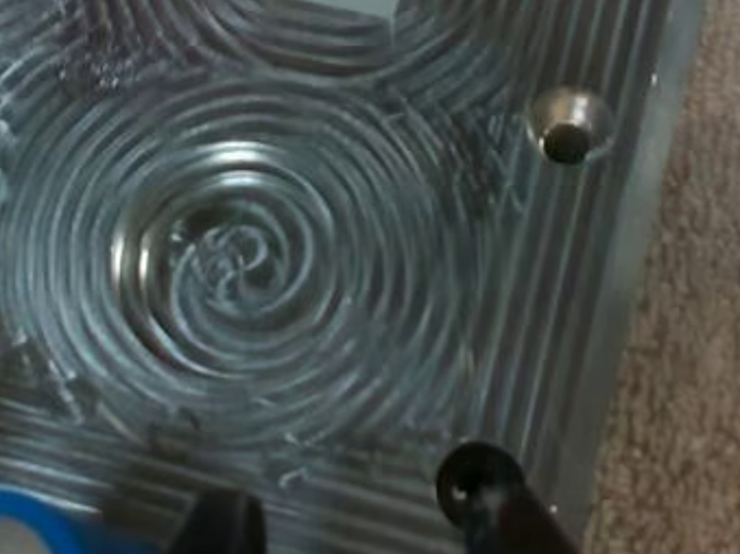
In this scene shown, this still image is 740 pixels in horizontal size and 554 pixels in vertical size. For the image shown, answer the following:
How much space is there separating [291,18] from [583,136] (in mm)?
42

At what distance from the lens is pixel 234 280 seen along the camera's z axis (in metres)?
0.170

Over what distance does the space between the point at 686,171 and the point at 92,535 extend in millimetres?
140

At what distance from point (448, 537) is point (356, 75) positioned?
0.200 feet

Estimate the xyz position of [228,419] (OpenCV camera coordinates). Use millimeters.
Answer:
(-18, 18, 164)

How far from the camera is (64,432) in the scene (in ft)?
0.541

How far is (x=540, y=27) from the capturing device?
177 mm

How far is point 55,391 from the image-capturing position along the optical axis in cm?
16.7

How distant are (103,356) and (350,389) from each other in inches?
1.24

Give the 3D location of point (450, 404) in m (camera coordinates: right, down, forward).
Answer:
(0.010, 0.016, 0.164)

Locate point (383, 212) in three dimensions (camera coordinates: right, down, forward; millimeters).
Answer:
(2, -8, 171)

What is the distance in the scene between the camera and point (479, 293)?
0.549 ft

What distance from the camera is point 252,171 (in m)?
0.174

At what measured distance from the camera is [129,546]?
13.9cm

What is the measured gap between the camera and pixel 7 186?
0.174 metres

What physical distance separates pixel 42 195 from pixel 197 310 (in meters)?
0.027

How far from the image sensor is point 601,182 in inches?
6.75

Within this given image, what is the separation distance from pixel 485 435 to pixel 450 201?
3.0 cm
